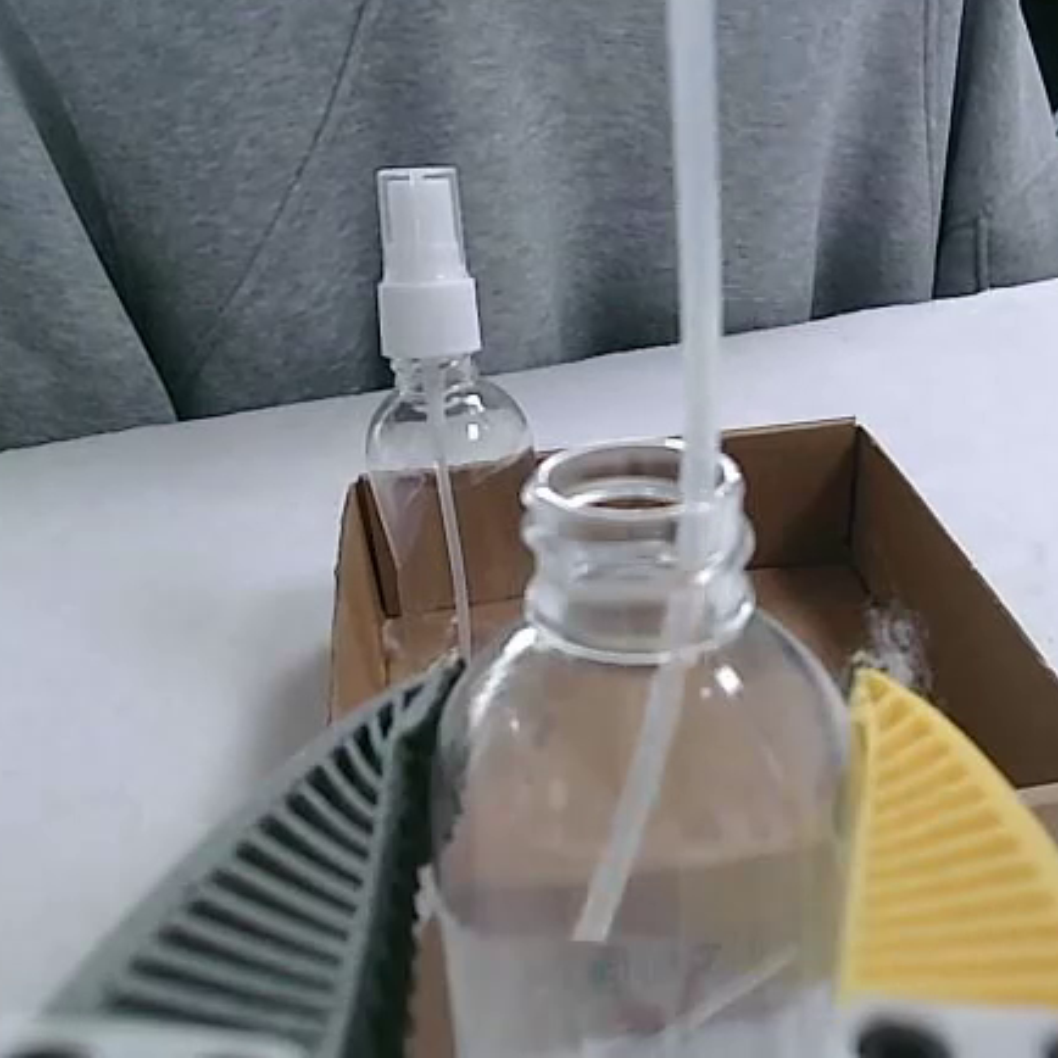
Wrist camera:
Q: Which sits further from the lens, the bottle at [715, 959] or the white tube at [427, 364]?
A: white tube
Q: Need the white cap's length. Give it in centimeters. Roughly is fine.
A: 4
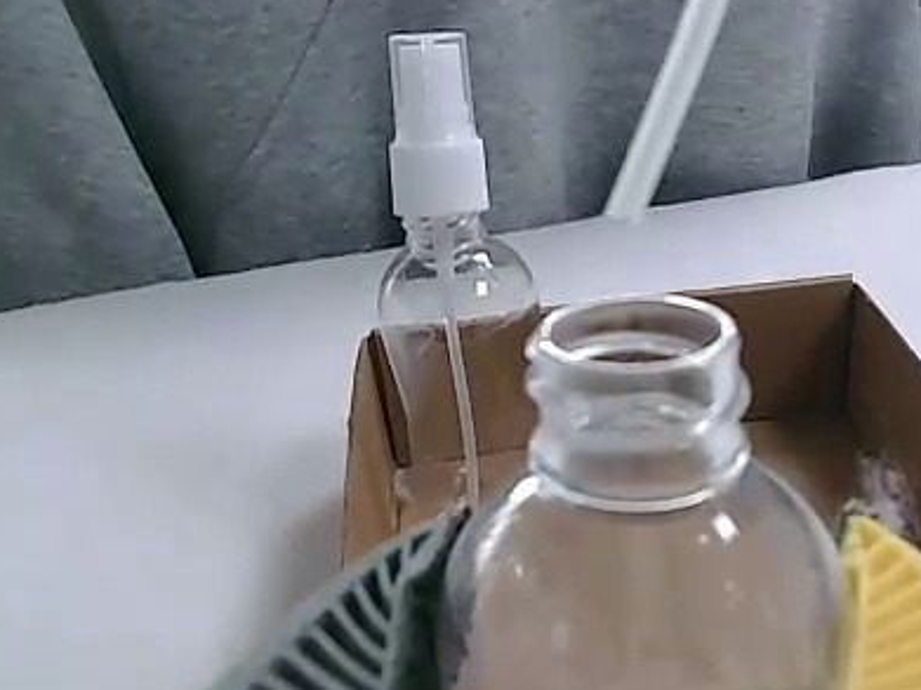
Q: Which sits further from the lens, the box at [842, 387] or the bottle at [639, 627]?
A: box
